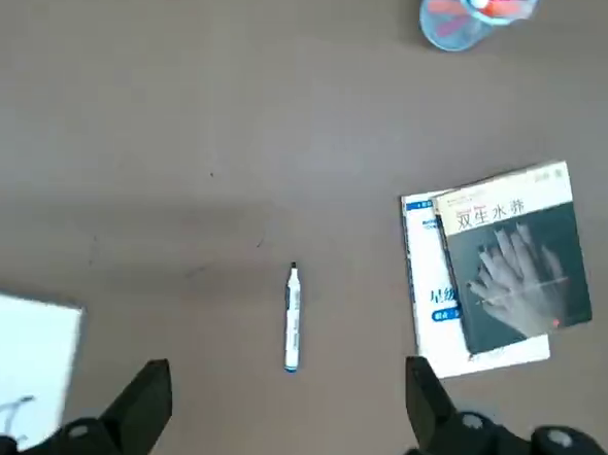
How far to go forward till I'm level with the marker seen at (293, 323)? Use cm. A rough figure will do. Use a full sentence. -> Moving straight along its axis, the tool tip reaches the level of the marker seen at (293, 323) after 32 cm.
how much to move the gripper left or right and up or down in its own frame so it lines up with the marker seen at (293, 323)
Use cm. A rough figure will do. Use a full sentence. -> Aligning the claw with the marker seen at (293, 323) in the gripper's own frame takes 2 cm to the left and 11 cm down.
